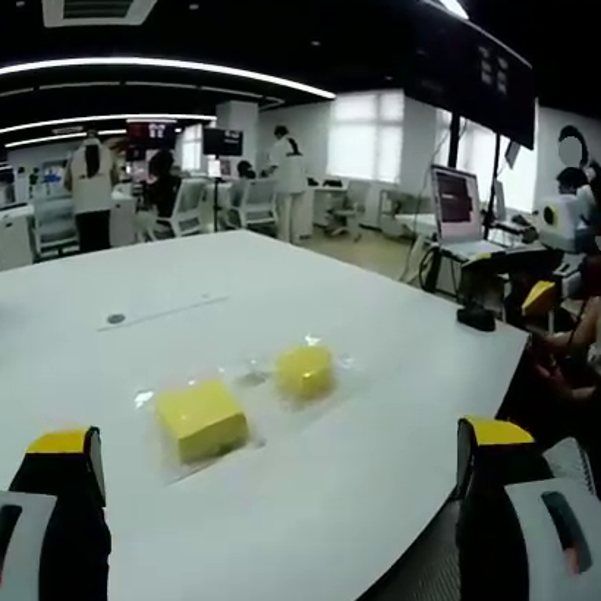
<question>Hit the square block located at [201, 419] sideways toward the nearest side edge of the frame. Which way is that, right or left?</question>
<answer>Left</answer>
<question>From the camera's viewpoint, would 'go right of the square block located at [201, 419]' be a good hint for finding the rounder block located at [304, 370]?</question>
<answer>Yes</answer>
